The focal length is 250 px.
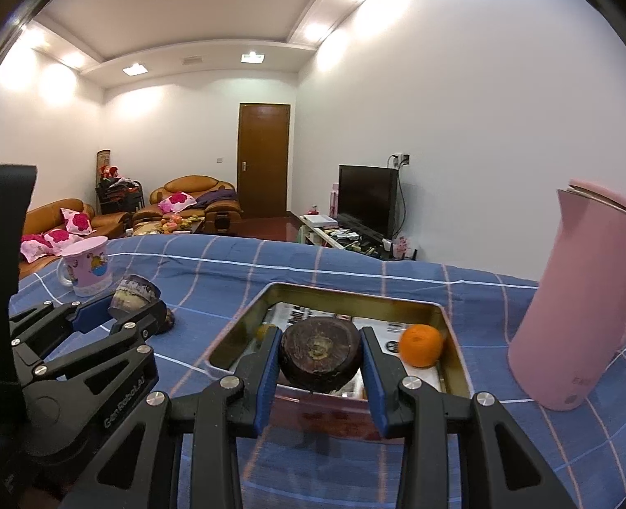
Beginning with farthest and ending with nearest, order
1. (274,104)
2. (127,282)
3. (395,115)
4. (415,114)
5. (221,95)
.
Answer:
(274,104) > (221,95) > (395,115) > (415,114) > (127,282)

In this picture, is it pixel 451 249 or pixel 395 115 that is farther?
pixel 395 115

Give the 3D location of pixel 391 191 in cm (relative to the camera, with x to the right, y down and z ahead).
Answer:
(47.7, -38.7, 146.6)

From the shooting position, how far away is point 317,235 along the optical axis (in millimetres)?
2133

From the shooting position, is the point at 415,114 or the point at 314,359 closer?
the point at 314,359

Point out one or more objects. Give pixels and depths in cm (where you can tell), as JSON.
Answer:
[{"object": "dark round fruit", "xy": [319, 349], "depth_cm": 9.7}, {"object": "mug", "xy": [86, 269]}, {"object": "tin", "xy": [248, 315], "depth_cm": 23.8}]

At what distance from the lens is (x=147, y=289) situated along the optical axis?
0.145 m

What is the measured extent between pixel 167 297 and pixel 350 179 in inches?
71.05

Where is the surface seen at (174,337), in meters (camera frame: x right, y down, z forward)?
(-0.159, 0.093, 0.248)

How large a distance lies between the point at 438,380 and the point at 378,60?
2.256 m

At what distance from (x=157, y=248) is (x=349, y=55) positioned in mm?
2691

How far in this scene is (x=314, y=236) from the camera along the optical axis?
2.215 meters

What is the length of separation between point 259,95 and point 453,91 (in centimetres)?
369.1

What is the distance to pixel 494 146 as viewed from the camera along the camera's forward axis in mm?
859

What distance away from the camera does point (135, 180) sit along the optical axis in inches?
133.74

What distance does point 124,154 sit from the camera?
10.483ft

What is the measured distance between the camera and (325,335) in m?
0.103

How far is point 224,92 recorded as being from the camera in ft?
11.500
